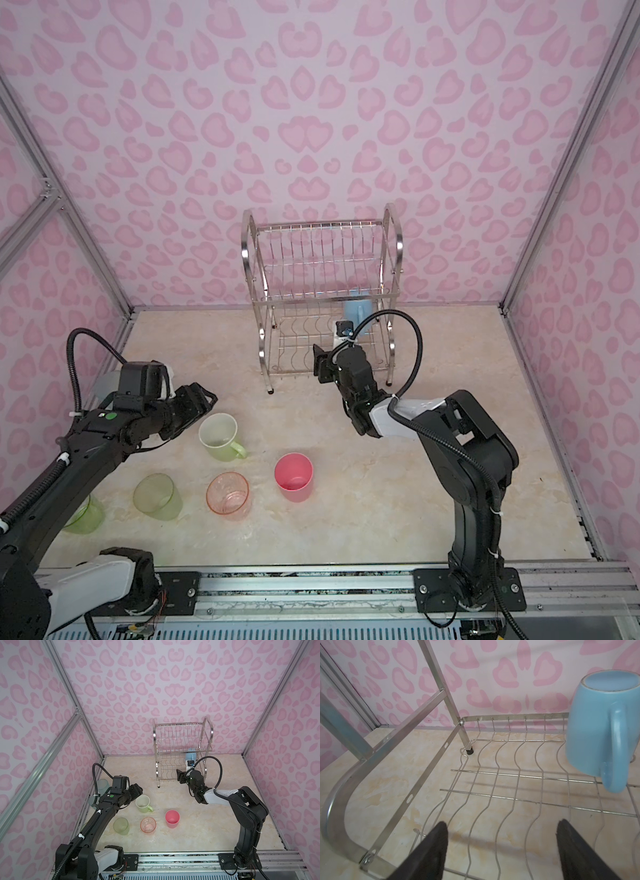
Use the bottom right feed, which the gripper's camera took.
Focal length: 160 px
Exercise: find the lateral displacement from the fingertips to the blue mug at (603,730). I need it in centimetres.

Right: 11.2 cm.

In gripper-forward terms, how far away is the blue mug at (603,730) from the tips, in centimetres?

9.3 cm.

